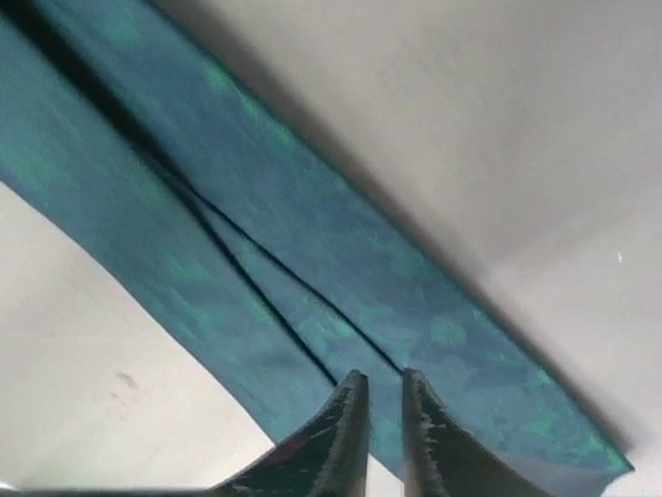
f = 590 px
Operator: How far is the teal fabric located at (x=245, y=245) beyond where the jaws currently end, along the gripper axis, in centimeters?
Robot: 3.0 cm
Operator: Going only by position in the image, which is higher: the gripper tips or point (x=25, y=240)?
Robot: Point (x=25, y=240)
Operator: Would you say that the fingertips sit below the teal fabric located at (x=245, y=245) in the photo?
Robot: Yes
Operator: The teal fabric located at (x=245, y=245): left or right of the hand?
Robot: Left
